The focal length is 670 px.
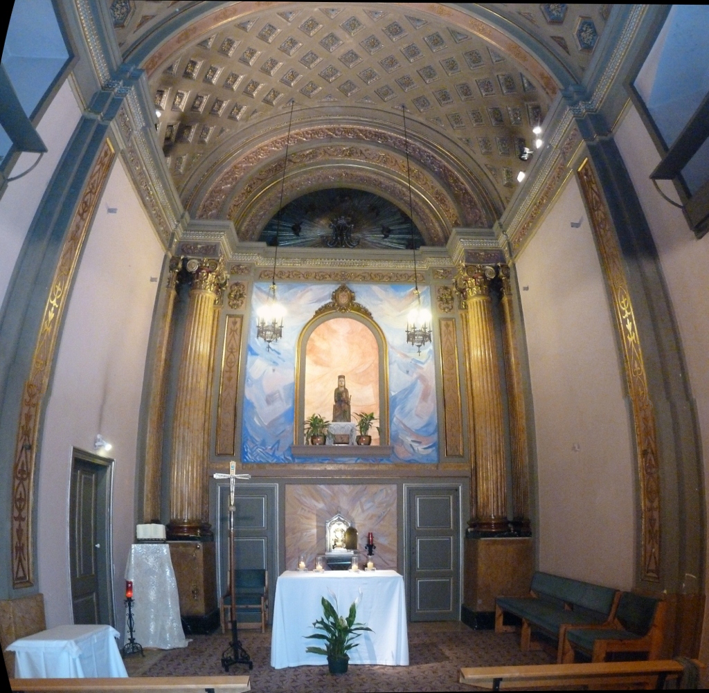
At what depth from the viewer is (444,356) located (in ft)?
37.2

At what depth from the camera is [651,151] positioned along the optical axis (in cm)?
675

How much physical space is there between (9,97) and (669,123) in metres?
5.82

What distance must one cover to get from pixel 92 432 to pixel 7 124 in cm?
377

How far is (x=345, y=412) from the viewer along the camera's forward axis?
11.0 m

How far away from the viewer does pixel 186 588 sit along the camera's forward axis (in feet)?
30.8

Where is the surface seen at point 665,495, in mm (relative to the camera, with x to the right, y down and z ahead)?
(3031, 1450, 6535)

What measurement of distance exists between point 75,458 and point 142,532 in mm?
1780

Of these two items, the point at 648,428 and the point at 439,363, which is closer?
the point at 648,428

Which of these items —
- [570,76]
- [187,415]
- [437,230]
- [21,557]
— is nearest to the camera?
[21,557]

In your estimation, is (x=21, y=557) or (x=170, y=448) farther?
(x=170, y=448)

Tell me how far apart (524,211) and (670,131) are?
12.0 ft

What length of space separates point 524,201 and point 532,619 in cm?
573

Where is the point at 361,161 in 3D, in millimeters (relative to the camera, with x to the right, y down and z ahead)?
(132, -3364, 12211)

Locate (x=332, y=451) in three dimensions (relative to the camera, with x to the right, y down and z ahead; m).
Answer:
(-0.35, 1.68, 10.77)

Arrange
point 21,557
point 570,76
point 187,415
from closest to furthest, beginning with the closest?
1. point 21,557
2. point 570,76
3. point 187,415

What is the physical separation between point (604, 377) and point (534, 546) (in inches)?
132

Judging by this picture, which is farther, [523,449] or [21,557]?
[523,449]

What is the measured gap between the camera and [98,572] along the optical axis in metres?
8.20

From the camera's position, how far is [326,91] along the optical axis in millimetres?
10812

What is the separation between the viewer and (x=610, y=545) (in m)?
7.57

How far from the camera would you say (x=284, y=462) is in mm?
10781

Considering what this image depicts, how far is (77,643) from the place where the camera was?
5.39 m
